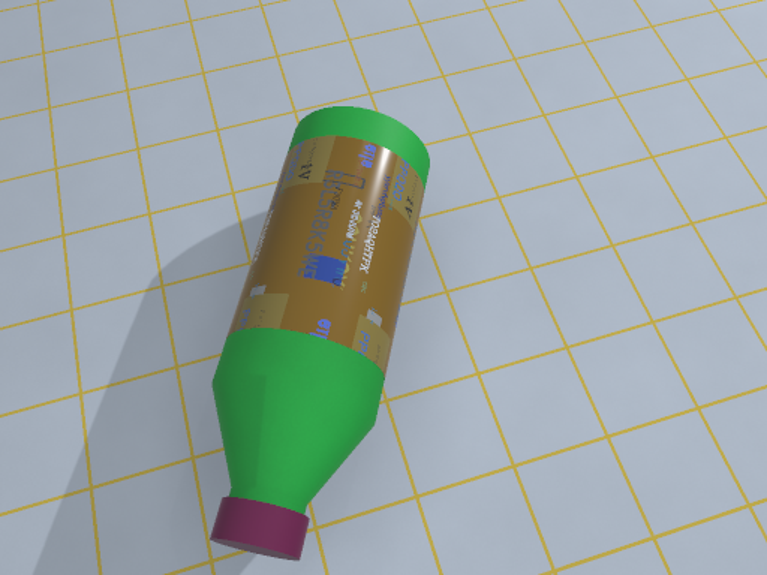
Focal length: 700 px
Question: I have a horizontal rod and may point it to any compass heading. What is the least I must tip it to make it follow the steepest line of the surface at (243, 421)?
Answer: about 39 degrees

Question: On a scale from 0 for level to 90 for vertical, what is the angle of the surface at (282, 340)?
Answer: about 6 degrees

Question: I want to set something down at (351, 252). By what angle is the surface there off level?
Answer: about 22 degrees

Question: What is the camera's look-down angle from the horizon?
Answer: about 63 degrees

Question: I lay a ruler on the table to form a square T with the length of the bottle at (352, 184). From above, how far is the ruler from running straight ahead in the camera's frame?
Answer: about 79 degrees

